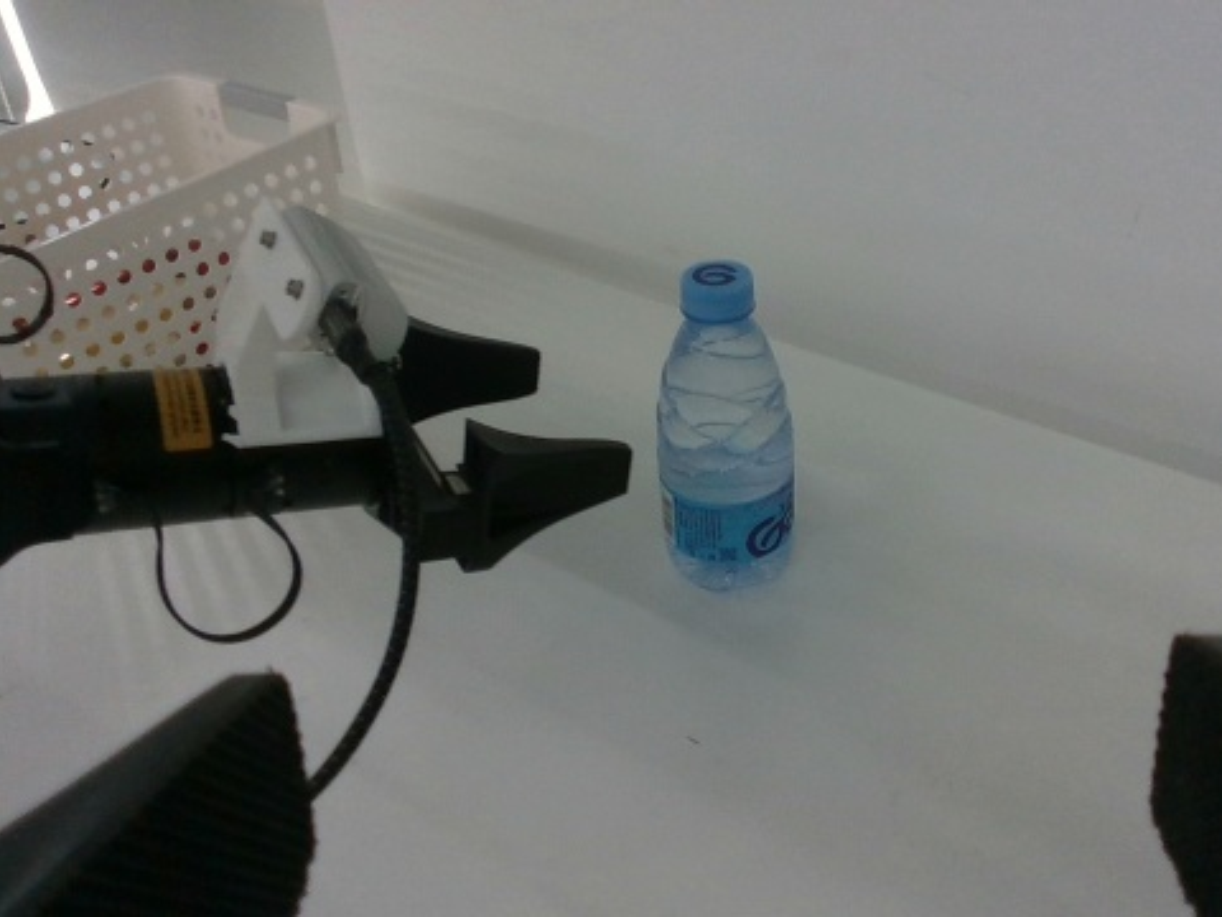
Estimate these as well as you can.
Tell me if the bottle would slide into a 10 cm opening without touching the sides. Reply YES or NO. YES.
Okay, and how long is the bottle? (Unit: cm) 16.2 cm.
How far away from the viewer does the bottle sit? (Unit: cm) 52.5 cm.
